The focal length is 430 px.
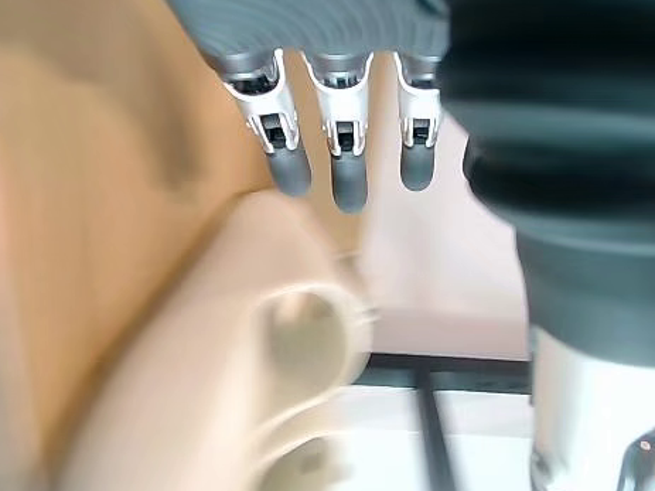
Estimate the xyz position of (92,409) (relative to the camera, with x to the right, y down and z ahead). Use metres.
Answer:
(-0.064, 0.045, 0.123)

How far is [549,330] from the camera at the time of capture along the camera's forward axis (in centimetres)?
5.8

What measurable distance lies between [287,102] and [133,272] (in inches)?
2.64

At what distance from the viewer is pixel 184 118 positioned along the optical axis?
0.142 m

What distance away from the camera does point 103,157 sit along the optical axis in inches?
4.50

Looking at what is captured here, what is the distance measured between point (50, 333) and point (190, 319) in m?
0.040

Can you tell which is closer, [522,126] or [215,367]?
[522,126]

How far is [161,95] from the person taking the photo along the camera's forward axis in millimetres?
131

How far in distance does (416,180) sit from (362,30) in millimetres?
117

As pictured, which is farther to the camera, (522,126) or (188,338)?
(188,338)

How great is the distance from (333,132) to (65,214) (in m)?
0.076

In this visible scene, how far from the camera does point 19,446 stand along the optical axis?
106 mm

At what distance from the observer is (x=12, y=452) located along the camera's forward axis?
0.345ft

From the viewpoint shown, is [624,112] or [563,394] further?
[563,394]

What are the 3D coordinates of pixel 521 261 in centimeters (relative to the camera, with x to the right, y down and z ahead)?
(2.9, 0.2, 6.2)

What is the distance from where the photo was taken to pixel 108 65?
0.111 metres

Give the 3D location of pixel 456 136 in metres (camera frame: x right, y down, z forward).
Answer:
(0.103, -0.087, 0.335)

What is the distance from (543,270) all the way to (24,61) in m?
0.102

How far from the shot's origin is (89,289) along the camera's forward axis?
118mm

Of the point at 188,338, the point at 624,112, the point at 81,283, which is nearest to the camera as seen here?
the point at 624,112

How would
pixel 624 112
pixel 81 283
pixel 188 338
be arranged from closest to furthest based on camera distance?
pixel 624 112 → pixel 81 283 → pixel 188 338

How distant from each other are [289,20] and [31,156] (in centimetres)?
6.2

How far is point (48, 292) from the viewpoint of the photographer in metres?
0.106
